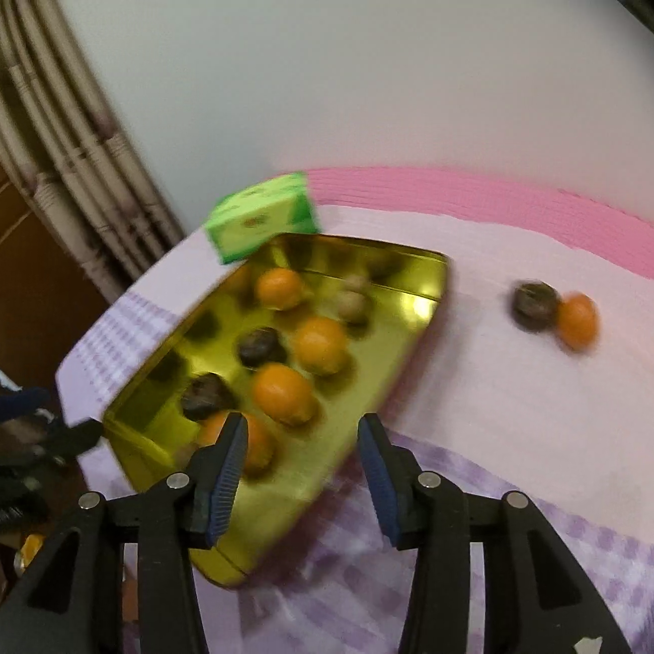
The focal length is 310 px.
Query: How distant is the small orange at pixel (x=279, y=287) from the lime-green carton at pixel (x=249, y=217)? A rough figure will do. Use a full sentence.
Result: The estimated distance from the small orange at pixel (x=279, y=287) to the lime-green carton at pixel (x=249, y=217) is 13 cm.
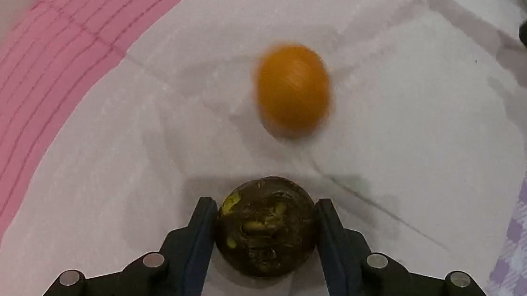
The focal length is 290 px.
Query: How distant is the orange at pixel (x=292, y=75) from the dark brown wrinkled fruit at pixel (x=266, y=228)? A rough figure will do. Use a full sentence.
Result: The estimated distance from the orange at pixel (x=292, y=75) to the dark brown wrinkled fruit at pixel (x=266, y=228) is 6 cm.
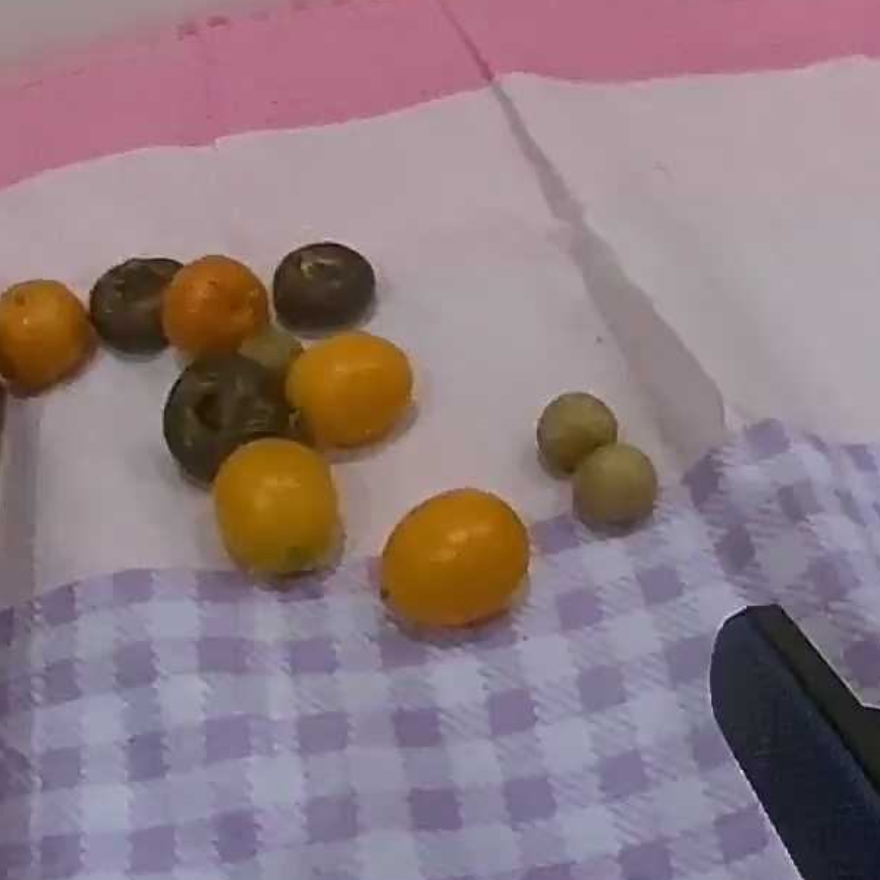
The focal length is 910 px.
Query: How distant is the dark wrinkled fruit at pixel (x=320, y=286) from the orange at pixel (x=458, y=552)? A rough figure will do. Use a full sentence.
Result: The estimated distance from the dark wrinkled fruit at pixel (x=320, y=286) to the orange at pixel (x=458, y=552) is 13 cm.
